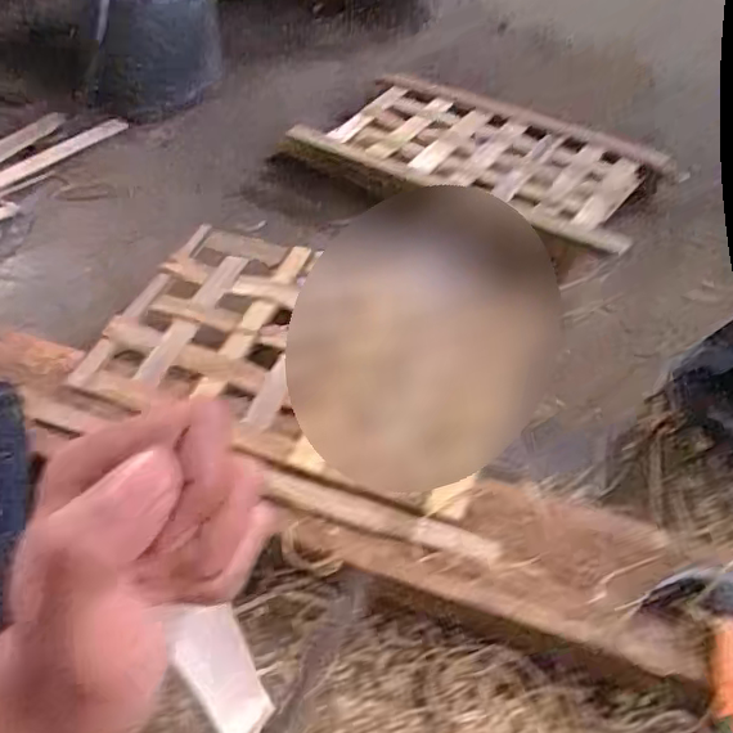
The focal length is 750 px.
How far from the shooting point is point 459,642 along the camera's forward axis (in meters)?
0.534

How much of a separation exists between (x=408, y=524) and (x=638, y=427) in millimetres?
255

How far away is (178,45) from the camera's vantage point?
111.2 centimetres

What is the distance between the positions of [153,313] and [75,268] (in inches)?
7.66

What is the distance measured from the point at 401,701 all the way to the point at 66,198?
0.717 metres

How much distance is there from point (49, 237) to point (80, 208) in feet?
0.158

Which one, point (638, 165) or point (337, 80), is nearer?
point (638, 165)

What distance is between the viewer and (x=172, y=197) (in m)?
0.873

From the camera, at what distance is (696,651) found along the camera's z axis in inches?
18.90

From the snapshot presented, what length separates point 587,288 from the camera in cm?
77.3

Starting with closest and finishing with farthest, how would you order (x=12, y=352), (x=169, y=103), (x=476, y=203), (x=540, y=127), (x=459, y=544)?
(x=459, y=544) → (x=12, y=352) → (x=476, y=203) → (x=540, y=127) → (x=169, y=103)

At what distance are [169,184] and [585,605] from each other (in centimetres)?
67.3

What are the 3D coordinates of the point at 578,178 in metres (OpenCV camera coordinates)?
(0.246, -0.220, 0.873)

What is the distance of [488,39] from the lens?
123.8 centimetres

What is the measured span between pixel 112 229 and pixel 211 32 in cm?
43.5

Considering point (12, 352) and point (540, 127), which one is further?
point (540, 127)

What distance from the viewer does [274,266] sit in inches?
29.04

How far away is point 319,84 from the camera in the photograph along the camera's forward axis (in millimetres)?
1232

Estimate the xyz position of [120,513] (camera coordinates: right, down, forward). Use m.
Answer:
(-0.061, 0.036, 0.185)

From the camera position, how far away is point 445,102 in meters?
0.988

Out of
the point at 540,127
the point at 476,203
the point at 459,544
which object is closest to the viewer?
the point at 459,544

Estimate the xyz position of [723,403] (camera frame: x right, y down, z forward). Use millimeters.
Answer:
(325, 33, 682)

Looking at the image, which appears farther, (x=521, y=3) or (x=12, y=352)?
(x=521, y=3)
